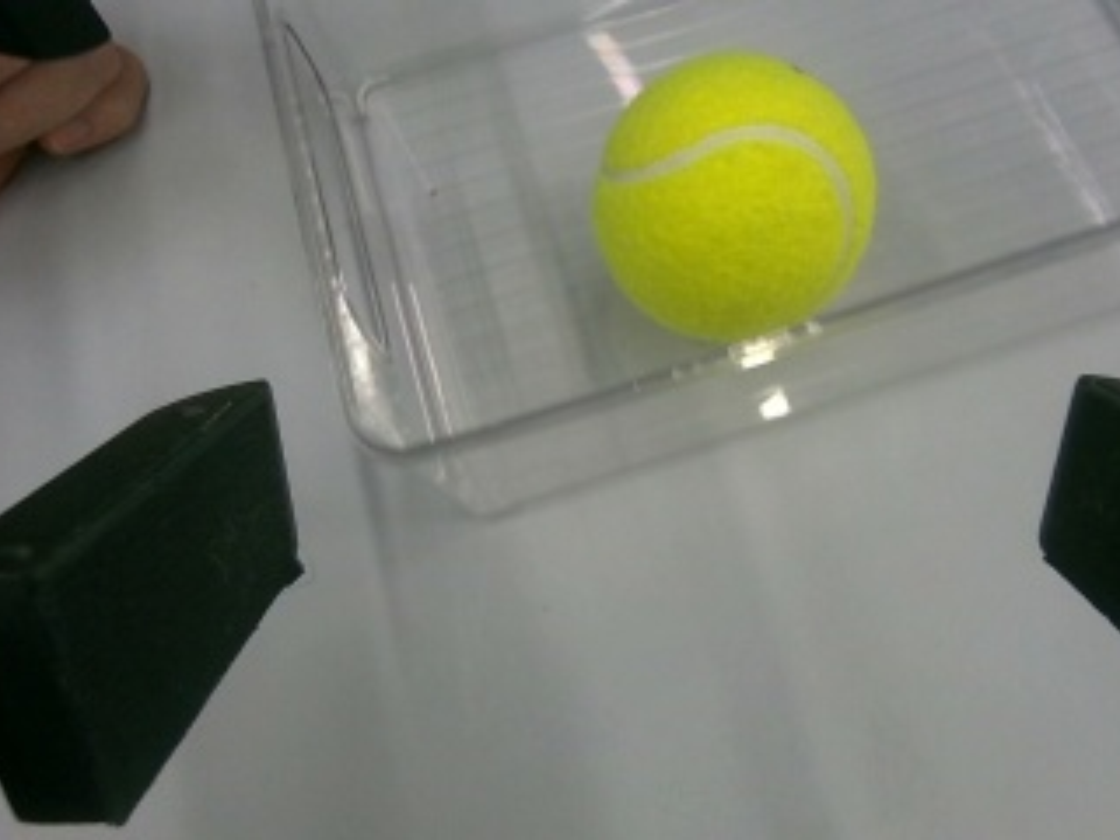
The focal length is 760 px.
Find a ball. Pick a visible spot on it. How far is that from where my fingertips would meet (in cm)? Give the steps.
Where the fingertips would meet: at (671, 463), depth ≈ 11.2 cm
Ball: at (733, 194), depth ≈ 16.5 cm
Forward = object depth - fingertip depth = 16.5 - 11.2 = 5.3 cm
Right of the fingertips ≈ 1.8 cm
Down from the fingertips ≈ -5.5 cm
Straight-line distance = √(forward² + right² + down²) = √(5.3² + 1.8² + (-5.5)²) = 7.8 cm
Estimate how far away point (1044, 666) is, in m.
0.191
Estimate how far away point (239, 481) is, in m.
0.078
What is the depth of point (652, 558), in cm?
20.4
